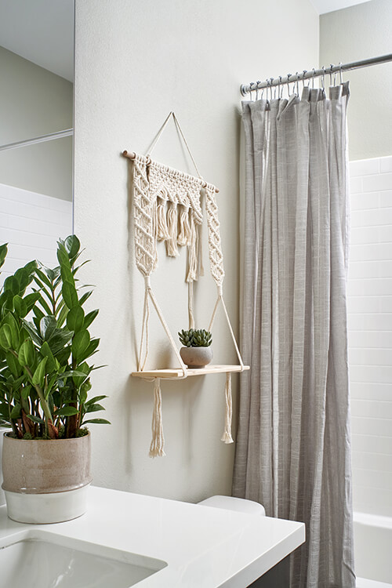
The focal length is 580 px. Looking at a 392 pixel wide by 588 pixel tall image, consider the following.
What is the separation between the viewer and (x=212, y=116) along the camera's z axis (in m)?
2.17

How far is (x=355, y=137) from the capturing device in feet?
9.85

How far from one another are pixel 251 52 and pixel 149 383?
1533 millimetres

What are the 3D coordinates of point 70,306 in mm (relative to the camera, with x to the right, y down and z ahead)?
(-232, 22, 1067)

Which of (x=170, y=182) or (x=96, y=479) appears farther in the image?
(x=170, y=182)

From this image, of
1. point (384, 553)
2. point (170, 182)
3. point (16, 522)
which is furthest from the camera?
point (384, 553)

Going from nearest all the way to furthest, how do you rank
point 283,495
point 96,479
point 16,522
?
1. point 16,522
2. point 96,479
3. point 283,495

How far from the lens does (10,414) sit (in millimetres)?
1055

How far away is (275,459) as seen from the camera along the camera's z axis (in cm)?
215

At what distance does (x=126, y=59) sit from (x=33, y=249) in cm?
74

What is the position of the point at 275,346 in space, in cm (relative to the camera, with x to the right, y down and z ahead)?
(30, 20, 222)

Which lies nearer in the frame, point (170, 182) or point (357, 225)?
point (170, 182)

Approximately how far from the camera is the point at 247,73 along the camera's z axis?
2.43 m

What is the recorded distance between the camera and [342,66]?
2.24 meters

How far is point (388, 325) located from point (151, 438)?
1540mm

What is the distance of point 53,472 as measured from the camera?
102cm

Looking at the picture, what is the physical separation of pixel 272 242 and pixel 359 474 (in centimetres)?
132

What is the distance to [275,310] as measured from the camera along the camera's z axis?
223cm

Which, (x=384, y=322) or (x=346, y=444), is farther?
(x=384, y=322)

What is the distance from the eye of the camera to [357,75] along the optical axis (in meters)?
3.02

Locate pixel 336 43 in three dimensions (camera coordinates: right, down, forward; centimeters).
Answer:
(77, -137, 317)

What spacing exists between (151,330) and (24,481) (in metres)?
0.80

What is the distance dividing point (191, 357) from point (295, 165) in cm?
94
